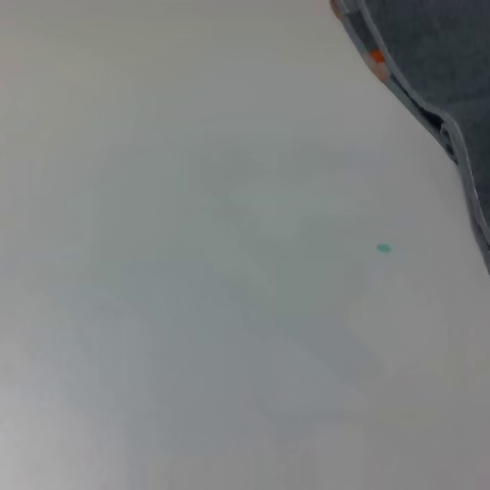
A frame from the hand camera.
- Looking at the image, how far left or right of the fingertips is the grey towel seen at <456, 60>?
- 17.8 centimeters right.
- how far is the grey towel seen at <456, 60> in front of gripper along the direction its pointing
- 38.3 centimeters.
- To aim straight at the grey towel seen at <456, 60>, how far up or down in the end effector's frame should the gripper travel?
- 2.1 centimeters up.
